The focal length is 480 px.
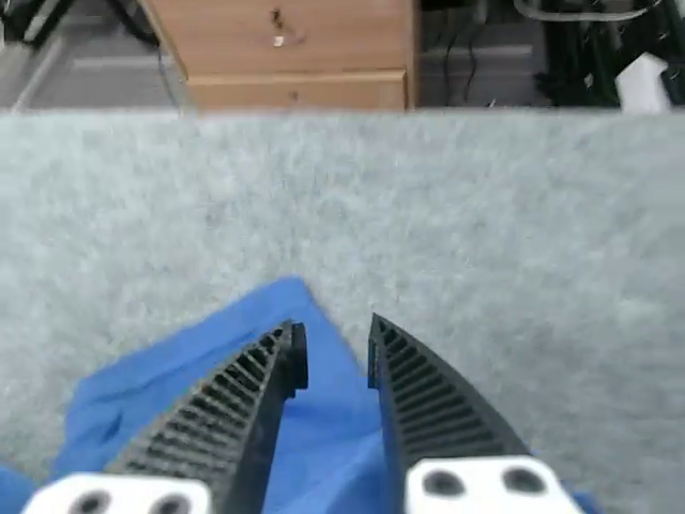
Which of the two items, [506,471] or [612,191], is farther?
[612,191]

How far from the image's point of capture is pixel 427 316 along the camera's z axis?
20.0cm

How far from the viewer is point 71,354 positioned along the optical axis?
24.2 centimetres

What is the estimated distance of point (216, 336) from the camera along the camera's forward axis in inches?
8.78

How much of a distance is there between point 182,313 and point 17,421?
0.314ft

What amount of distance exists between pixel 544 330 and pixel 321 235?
0.10 m

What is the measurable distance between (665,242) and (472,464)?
6.01 inches

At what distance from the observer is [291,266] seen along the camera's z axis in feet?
0.75

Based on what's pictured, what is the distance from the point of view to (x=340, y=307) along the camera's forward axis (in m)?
0.21

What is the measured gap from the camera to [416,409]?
0.09 metres

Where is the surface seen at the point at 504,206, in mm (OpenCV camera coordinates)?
(73, -20, 210)

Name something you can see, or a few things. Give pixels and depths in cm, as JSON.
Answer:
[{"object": "grey felt tabletop", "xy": [483, 215], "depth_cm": 21.1}]

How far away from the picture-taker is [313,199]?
0.24 meters

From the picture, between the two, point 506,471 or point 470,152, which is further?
point 470,152

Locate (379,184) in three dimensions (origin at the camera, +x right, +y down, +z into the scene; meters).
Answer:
(0.021, -0.032, 0.234)

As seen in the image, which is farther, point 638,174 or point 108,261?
point 108,261

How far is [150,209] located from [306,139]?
0.310 ft

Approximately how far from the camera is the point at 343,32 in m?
0.79
